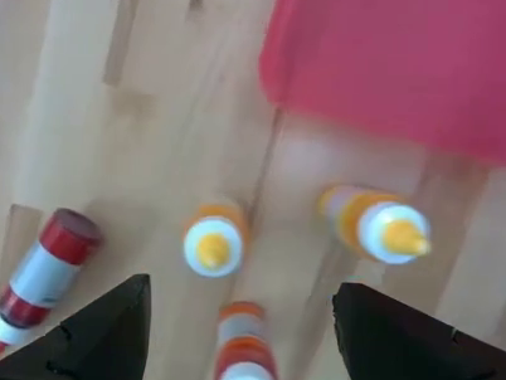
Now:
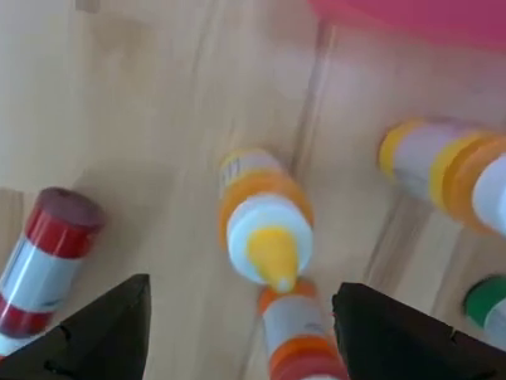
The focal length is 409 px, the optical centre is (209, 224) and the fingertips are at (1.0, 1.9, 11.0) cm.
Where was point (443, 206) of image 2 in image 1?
[348, 242]
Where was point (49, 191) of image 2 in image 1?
[62, 211]
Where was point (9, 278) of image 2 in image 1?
[20, 276]
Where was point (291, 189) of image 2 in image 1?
[246, 227]
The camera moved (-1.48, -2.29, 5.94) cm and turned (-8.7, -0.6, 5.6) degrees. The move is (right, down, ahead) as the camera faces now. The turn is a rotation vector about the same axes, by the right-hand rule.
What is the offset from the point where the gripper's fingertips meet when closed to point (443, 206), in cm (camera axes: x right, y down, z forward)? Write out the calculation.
Match in image 1: (348, 242)
Lens distortion: small
Corrected for the turn = (348, 242) rotated by (8.7, 0.6, -5.6) degrees = (352, 166)
Disparity in x = 352 - 443 = -91 px
Pixels from centre = 352 - 209 = 143 px
Depth = (focal length * move right - pixels from centre * move ahead) / disparity = (409 * (-1.48) - 143 * 5.94) / (-91) = (-605.32 - 849.42) / (-91) = -1454.74 / (-91) = 16.0 cm
Right of the camera = (x - centre x) * depth / focal length = (443 - 209) * 16.0 / 409 = 9.2 cm
Down from the camera = (y - centre y) * depth / focal length = (206 - 224) * 16.0 / 409 = -0.7 cm
Offset = (right, down, depth) - fingertips = (9.2, -0.7, 16.0) - (1.0, 1.9, 11.0) = (8.2, -2.6, 5.0) cm
Between the fingers? no
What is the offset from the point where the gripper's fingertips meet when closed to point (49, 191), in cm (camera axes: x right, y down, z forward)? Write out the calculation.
Match in image 1: (62, 211)
Lens distortion: small
Corrected for the turn = (62, 211) rotated by (8.7, 0.6, -5.6) degrees = (61, 163)
Disparity in y = 163 - 191 = -28 px
Pixels from centre = 163 - 224 = -61 px
Depth = (focal length * move down - pixels from centre * move ahead) / disparity = (409 * (-2.29) - (-61) * 5.94) / (-28) = (-936.61 - (-362.34)) / (-28) = -574.27 / (-28) = 20.5 cm
Right of the camera = (x - centre x) * depth / focal length = (49 - 209) * 20.5 / 409 = -8.0 cm
Down from the camera = (y - centre y) * depth / focal length = (191 - 224) * 20.5 / 409 = -1.7 cm
Offset = (right, down, depth) - fingertips = (-8.0, -1.7, 20.5) - (1.0, 1.9, 11.0) = (-9.0, -3.6, 9.5) cm
Between the fingers? no
